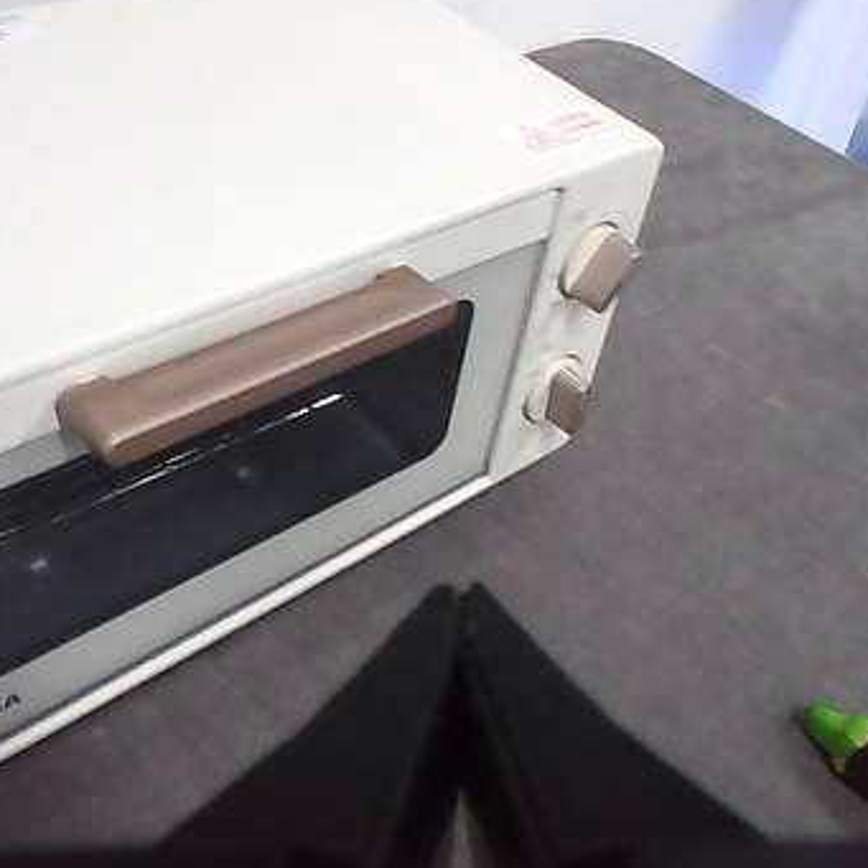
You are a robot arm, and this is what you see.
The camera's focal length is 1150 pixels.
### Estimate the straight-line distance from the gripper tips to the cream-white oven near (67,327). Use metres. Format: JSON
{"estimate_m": 0.24}

